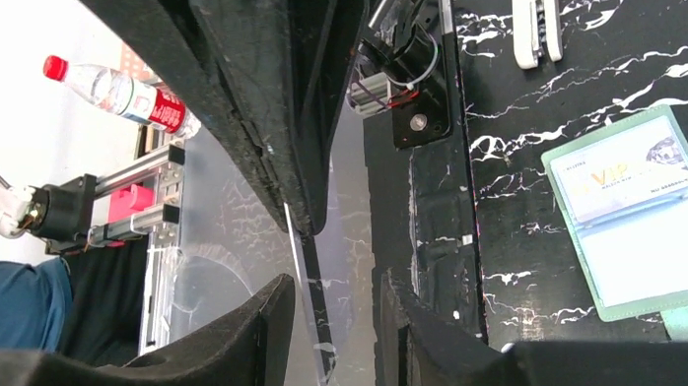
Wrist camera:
Prompt: Hand placement for shoving the pale credit card near (631, 168) away from the gripper: right or left side of it, from the camera's view? Return JSON.
Response: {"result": "left"}

Prompt: If only the left half of the picture were blacked out, would the pale credit card near (631, 168) be mostly blacked out too? Return JSON.
Response: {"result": "no"}

